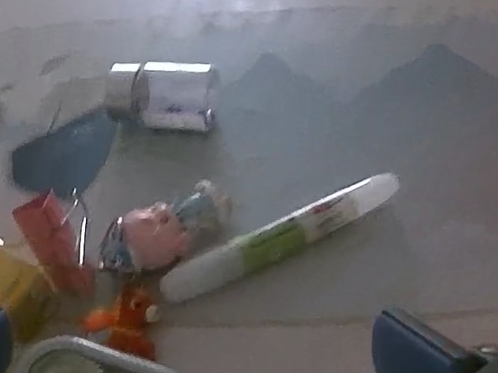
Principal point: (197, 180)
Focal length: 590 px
(1) With axes x right, y down, z forward, give the vector in cm that goes from the camera to the jar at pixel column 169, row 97.
Solution: -1.5, -4.8, 35.1
